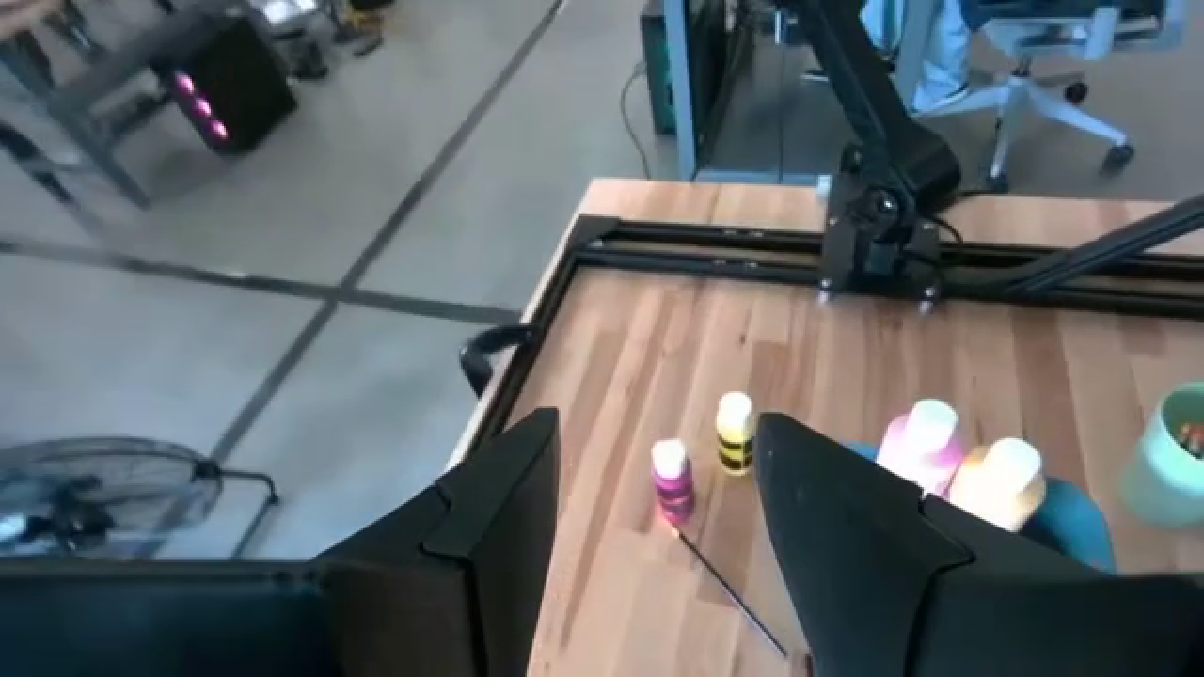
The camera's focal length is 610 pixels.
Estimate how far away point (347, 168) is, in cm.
270.3
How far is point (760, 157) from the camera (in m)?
1.938
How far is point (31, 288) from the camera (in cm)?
250.4
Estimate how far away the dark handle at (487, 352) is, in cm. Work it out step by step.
True size ≈ 8.5 cm
Edges: (466, 376), (514, 325)
Size in pixels = √((514 − 466)² + (376 − 325)²) = 70 px
Depth = focal length × true size / size in pixels = 610 × 8.5 / 70 = 74.1 cm
